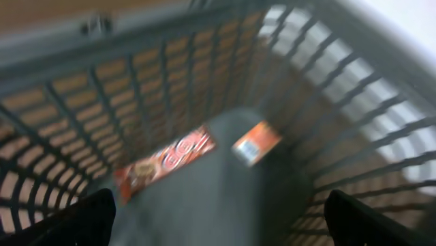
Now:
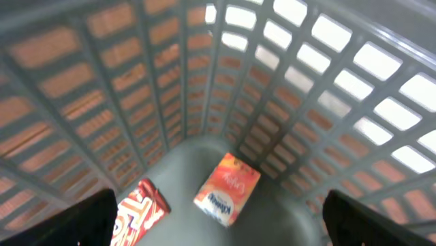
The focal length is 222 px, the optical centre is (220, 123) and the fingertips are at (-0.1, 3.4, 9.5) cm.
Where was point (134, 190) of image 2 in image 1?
[200, 127]
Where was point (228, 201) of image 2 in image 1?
[256, 148]
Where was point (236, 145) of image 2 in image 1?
[269, 117]
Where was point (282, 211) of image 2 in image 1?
[290, 169]
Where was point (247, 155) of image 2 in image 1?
[275, 125]
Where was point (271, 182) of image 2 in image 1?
[287, 148]
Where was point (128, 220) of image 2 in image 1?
[192, 145]
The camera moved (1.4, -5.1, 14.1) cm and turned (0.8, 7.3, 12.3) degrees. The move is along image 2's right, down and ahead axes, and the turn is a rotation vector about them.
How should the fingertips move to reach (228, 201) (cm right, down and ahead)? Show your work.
Same point in image 1: (256, 148)
Lens distortion: small
With the camera's turn undone = (256, 148) rotated by (-0.8, -7.3, -12.3) degrees = (232, 146)
Parallax in y = 146 − 201 = -55 px
Pixels from centre = 146 − 123 = 23 px
Depth = (focal length × move down − pixels from centre × move ahead) ÷ parallax = (222 × (-5.1) − 23 × 14.1) ÷ (-55) = (-1132.2 − 324.3) ÷ (-55) = -1456.5 ÷ (-55) = 26.5 cm
Right of the camera = (x − centre x) × depth ÷ focal length = (228 − 220) × 26.5 ÷ 222 = 1.0 cm
Down from the camera = (y − centre y) × depth ÷ focal length = (201 − 123) × 26.5 ÷ 222 = 9.3 cm
From the fingertips = (right, down, depth) − fingertips = (1.0, 9.3, 26.5) − (-0.1, 3.4, 9.5) = (1.1, 5.9, 17.0) cm
If I closed now, would that point be between the fingertips? no
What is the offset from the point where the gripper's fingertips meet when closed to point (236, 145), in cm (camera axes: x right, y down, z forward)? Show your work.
Same point in image 1: (269, 117)
Lens distortion: small
With the camera's turn undone = (269, 117) rotated by (-0.8, -7.3, -12.3) degrees = (238, 113)
Parallax in y = 113 − 145 = -32 px
Pixels from centre = 113 − 123 = -10 px
Depth = (focal length × move down − pixels from centre × move ahead) ÷ parallax = (222 × (-5.1) − (-10) × 14.1) ÷ (-32) = (-1132.2 − (-141)) ÷ (-32) = -991.2 ÷ (-32) = 31.0 cm
Right of the camera = (x − centre x) × depth ÷ focal length = (236 − 220) × 31.0 ÷ 222 = 2.2 cm
Down from the camera = (y − centre y) × depth ÷ focal length = (145 − 123) × 31.0 ÷ 222 = 3.1 cm
From the fingertips = (right, down, depth) − fingertips = (2.2, 3.1, 31.0) − (-0.1, 3.4, 9.5) = (2.3, -0.3, 21.5) cm
If I closed now, would that point be between the fingertips? no
